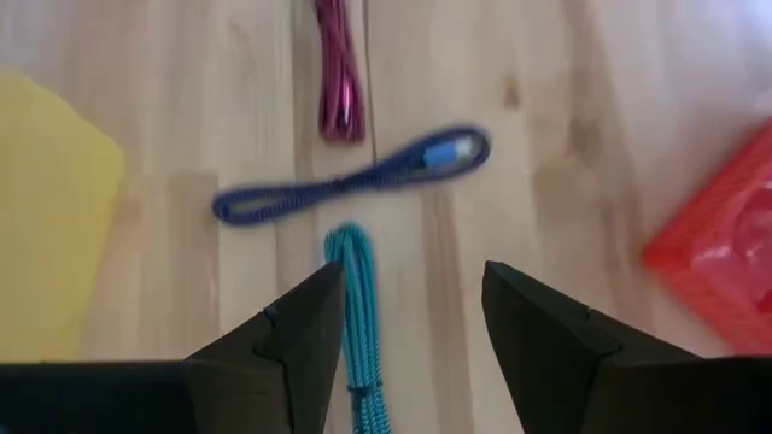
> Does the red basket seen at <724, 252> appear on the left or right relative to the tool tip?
right
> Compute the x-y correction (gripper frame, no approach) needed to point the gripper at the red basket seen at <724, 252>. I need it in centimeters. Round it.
16cm to the right / 3cm down
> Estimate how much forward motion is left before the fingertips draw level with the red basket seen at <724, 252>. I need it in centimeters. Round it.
8cm
